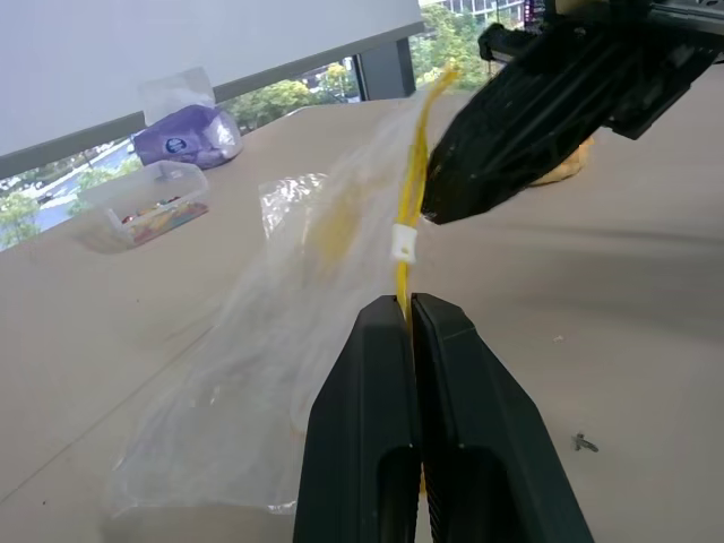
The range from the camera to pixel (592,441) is 15 centimeters.
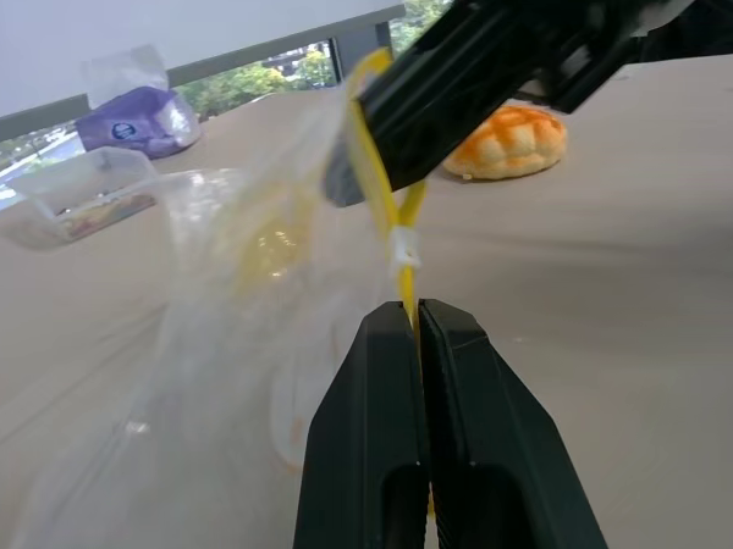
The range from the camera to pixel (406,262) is 11 centimeters.
